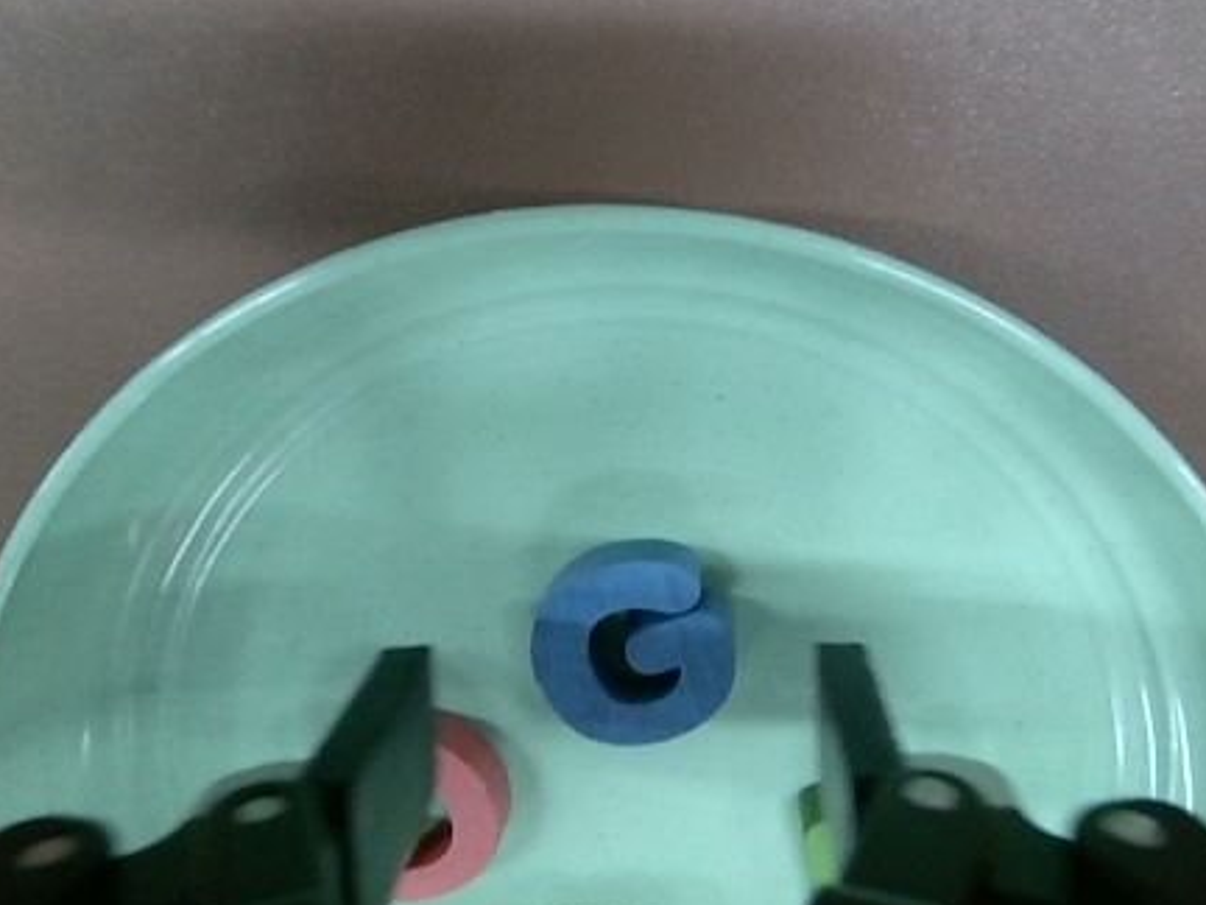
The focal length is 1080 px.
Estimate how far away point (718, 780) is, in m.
0.177
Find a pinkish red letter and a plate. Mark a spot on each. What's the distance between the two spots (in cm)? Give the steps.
Pinkish red letter: pixel (464, 808), depth ~ 17.3 cm
Plate: pixel (632, 384), depth ~ 16.1 cm
Difference across the image ~ 7.5 cm
Depth difference = 17.3 - 16.1 = 1.2 cm
Distance = sqrt(difference across the image**2 + depth difference**2) = sqrt(7.5**2 + 1.2**2) = 7.6 cm
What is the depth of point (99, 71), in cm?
16.0
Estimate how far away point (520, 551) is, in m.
0.169
